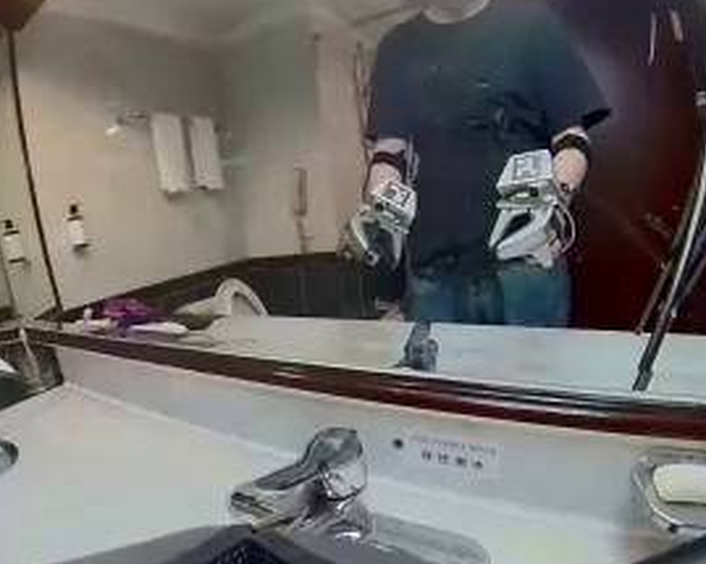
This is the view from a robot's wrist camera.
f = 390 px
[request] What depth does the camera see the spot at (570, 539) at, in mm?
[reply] 311
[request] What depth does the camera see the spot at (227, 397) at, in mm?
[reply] 496
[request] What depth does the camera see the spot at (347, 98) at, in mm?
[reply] 2085
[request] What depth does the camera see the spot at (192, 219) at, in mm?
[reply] 1766
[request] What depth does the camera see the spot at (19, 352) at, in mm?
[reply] 718
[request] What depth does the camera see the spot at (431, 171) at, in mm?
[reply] 919
